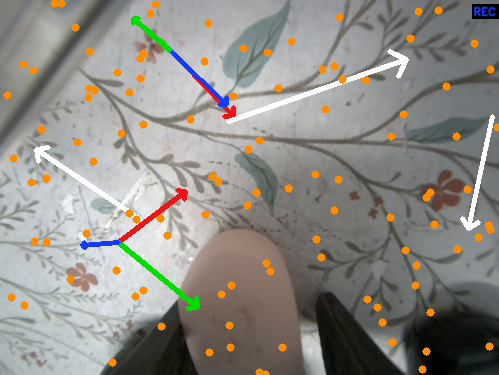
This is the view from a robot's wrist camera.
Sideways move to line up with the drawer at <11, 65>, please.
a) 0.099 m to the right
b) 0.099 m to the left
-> b)
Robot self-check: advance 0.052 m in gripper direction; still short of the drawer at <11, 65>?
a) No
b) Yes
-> a)
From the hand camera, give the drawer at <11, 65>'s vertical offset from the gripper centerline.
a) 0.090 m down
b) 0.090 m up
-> b)
